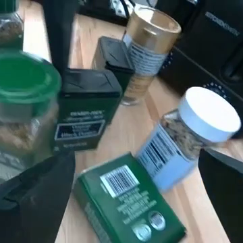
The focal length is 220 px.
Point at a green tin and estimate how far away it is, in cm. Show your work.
Location: (129, 196)
Endpoints: (92, 228), (159, 191)
Size in pixels = sqrt((159 - 92)**2 + (228 - 191)**2) = 77 px
Real size ~ 6.0 cm
Distance from the camera = focal length * real size / size in pixels = 220 * 6.0 / 77 = 17.1 cm
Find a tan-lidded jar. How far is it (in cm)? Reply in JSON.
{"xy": [149, 40], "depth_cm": 23.2}
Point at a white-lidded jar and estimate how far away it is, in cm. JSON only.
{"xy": [196, 131], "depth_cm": 15.1}
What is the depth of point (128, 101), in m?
0.296
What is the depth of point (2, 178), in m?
0.148
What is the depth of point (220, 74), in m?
0.299
